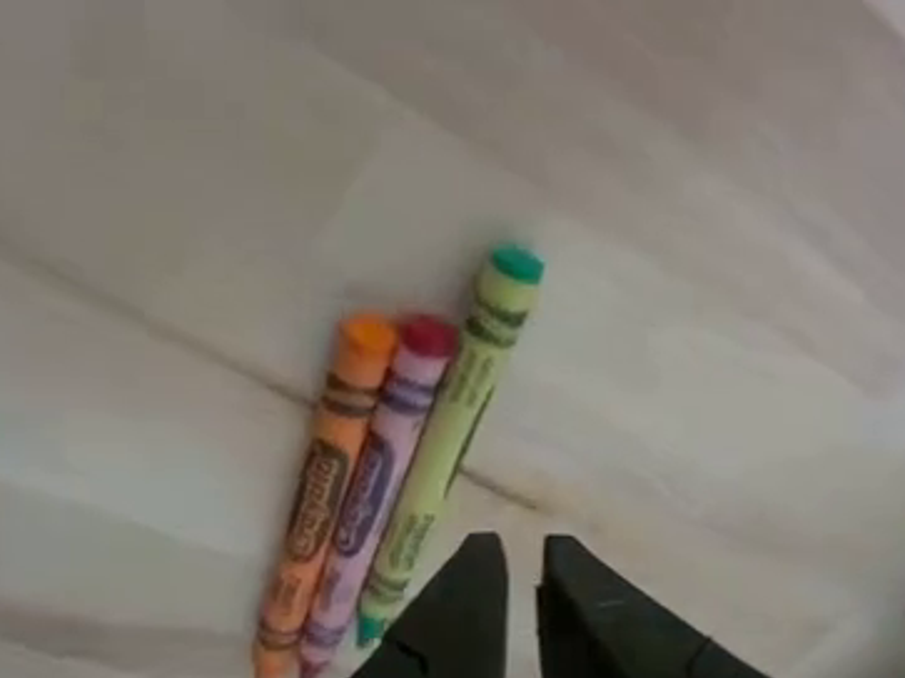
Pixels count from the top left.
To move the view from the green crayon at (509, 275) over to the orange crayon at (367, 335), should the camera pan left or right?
Left
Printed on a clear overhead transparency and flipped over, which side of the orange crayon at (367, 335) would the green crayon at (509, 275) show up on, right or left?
Left
